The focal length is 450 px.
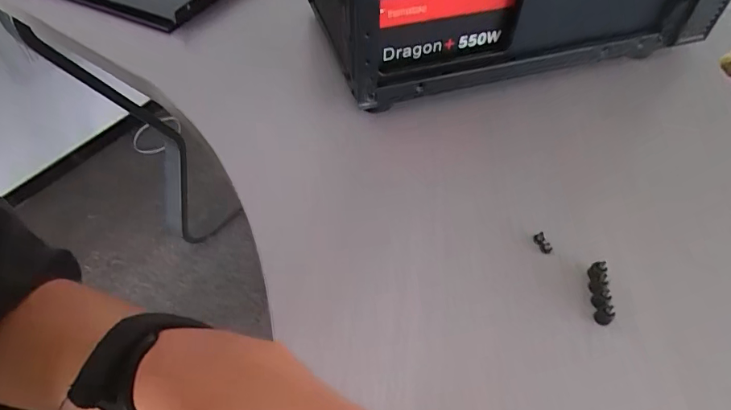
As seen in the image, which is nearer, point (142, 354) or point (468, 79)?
point (142, 354)

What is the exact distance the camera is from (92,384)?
0.18 metres

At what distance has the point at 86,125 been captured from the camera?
1.16 meters

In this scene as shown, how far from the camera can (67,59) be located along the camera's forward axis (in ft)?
2.32

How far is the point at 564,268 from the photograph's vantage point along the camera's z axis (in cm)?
28.5

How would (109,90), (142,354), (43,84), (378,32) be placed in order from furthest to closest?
(43,84)
(109,90)
(378,32)
(142,354)

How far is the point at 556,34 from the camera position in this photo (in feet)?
1.33

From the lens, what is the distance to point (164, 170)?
3.690ft

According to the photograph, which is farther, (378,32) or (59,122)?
(59,122)

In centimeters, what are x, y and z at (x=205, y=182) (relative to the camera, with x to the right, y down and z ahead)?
(-43.9, -6.3, 123.3)

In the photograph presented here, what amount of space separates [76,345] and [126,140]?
3.513 feet

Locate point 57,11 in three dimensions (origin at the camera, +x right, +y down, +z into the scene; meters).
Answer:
(-0.362, -0.228, 0.528)

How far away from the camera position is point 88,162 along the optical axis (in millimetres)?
1195

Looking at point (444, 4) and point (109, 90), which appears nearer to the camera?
point (444, 4)

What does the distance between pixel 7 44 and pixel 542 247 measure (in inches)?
55.19

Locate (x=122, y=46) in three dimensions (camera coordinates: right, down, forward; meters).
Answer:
(-0.282, -0.185, 0.522)

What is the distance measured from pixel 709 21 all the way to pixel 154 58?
1.834 ft

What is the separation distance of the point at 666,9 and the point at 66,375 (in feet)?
1.71

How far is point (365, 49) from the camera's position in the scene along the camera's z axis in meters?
0.33

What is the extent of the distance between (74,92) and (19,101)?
6.55 inches

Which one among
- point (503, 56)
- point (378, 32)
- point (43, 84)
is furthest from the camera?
point (43, 84)

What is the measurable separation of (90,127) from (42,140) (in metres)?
0.16

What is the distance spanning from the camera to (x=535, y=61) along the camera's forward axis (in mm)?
386
